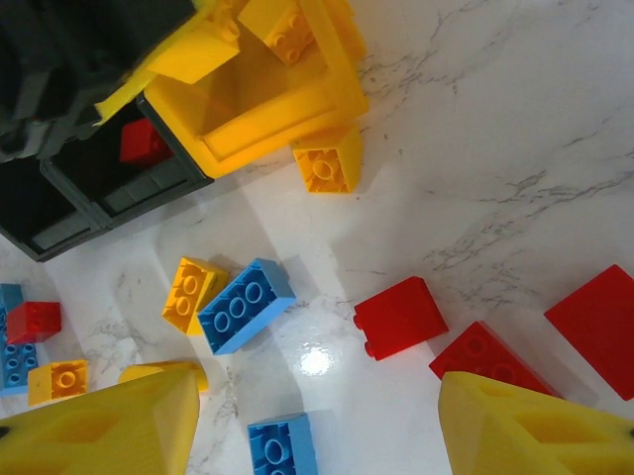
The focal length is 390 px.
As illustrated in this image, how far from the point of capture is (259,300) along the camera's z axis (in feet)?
0.790

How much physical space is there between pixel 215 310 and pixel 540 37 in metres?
0.249

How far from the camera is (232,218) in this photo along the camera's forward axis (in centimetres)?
29.3

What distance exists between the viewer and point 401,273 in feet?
0.717

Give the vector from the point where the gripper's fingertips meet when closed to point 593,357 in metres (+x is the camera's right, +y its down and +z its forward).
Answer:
(0.102, 0.007, 0.050)

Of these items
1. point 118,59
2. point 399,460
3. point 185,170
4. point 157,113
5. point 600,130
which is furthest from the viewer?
point 185,170

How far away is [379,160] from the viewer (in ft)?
0.777

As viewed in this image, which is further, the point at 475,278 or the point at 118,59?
the point at 475,278

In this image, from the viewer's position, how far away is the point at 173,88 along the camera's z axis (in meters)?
0.248

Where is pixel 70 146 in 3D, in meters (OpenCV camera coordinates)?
(-0.195, -0.074, 0.306)

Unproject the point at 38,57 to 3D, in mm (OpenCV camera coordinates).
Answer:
(-80, -53, 111)

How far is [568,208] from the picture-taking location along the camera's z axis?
0.596 feet

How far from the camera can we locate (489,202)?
0.656 feet

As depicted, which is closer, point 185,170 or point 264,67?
point 185,170

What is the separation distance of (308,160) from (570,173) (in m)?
0.140

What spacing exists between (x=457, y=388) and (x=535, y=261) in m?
0.129

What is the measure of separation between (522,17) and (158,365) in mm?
308

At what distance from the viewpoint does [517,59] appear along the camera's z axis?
0.204 metres

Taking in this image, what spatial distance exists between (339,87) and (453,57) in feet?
0.230

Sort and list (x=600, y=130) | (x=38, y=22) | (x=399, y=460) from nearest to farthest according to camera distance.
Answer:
(x=38, y=22), (x=600, y=130), (x=399, y=460)

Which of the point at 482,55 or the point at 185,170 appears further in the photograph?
the point at 185,170

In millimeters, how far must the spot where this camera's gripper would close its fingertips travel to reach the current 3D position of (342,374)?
142

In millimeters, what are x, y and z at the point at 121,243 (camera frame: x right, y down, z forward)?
(-183, 3, 363)

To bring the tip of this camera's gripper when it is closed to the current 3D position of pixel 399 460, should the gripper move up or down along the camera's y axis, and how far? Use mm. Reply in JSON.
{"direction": "down", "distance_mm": 79}

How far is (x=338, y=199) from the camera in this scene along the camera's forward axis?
9.76 inches

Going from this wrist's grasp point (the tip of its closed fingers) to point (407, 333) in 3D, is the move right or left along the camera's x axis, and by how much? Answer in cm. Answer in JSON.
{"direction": "right", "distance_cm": 4.5}
